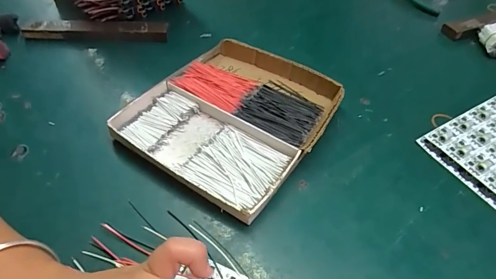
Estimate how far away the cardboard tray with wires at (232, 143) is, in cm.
37.6
